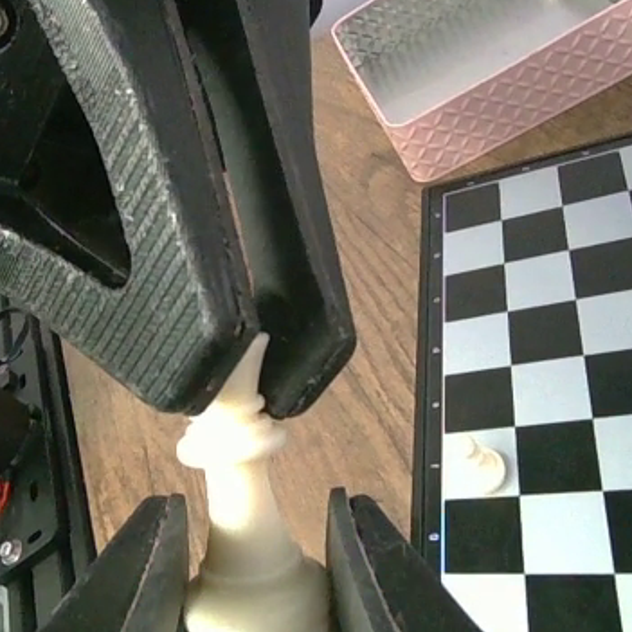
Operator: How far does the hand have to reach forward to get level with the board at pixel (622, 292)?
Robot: 21.9cm
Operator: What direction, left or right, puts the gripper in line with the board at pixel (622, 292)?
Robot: right
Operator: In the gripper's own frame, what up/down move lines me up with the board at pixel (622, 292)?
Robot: down by 6.8cm
